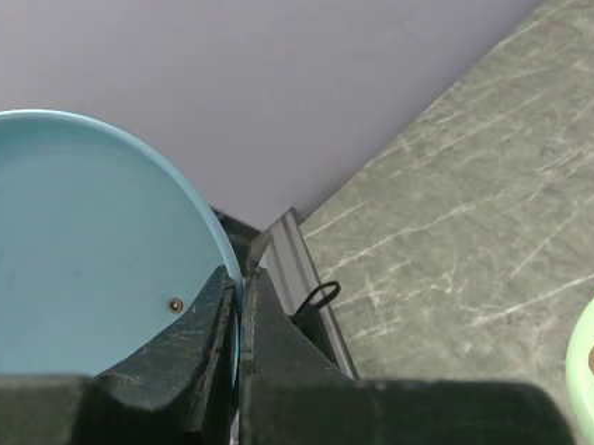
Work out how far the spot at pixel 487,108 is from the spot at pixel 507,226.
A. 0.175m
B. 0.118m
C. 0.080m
A.
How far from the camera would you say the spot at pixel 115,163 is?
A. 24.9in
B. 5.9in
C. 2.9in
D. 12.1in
B.
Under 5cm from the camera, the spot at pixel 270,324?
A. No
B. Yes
A.
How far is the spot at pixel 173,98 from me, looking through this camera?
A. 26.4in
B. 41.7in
A.
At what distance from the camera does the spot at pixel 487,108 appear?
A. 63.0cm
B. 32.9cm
A.
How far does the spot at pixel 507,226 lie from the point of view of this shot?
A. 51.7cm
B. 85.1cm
A.
